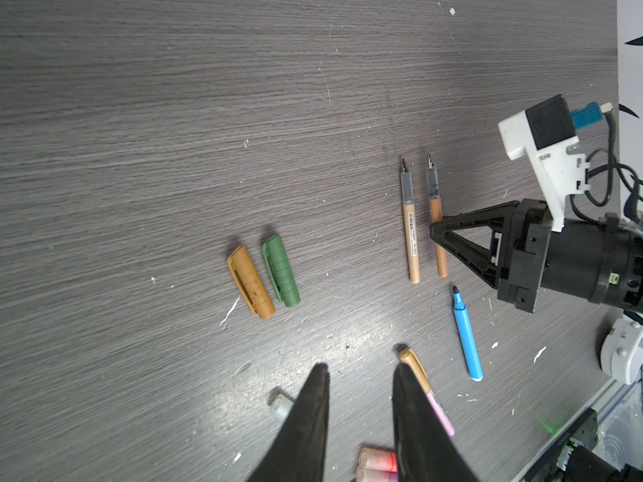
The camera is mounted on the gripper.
1. Could you estimate how far the green pen cap at [274, 253] is from the fingertips of the gripper?
[a] 9.1 cm
[b] 14.6 cm
b
2. Is the gold pen cap at [241, 265] within a radius of 30 cm around the gripper fingertips?
[a] No
[b] Yes
b
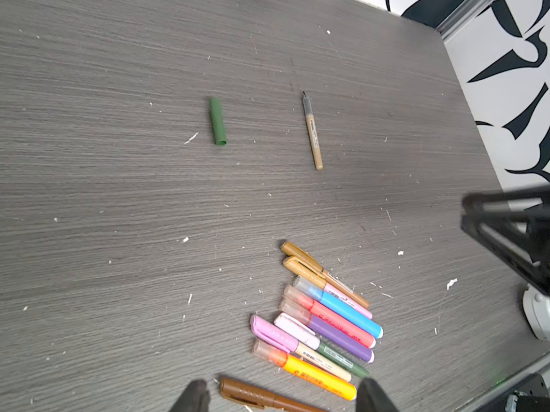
3. Could you estimate how far the translucent cap at [263, 349] is from the fingertips of the gripper?
[a] 25.2 cm
[b] 47.8 cm
[c] 13.3 cm
[d] 90.5 cm
a
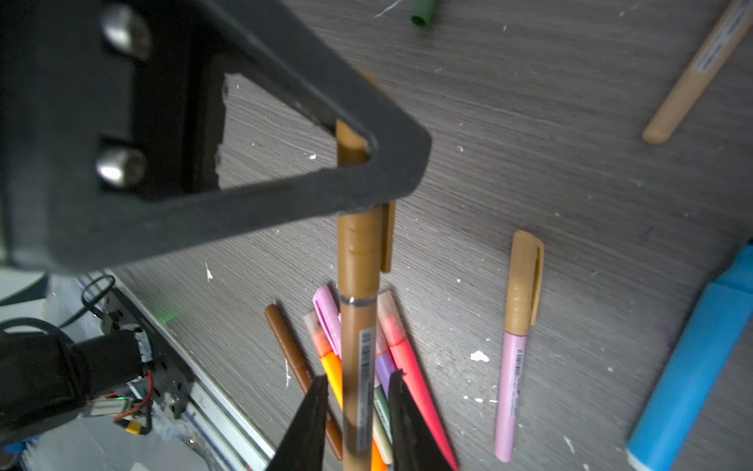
4. Could you estimate how far the blue pen is from the fingertips of the gripper?
[a] 58.4 cm
[b] 16.2 cm
[c] 38.1 cm
[d] 24.8 cm
b
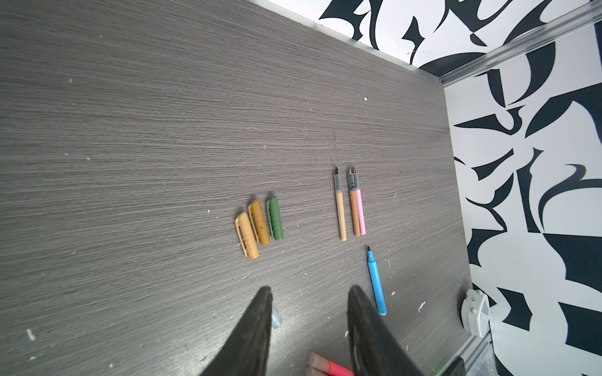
5. Could you estimate how far the green pen cap is from the fingertips of the gripper?
[a] 4.9 cm
[b] 21.2 cm
[c] 10.1 cm
[d] 44.1 cm
b
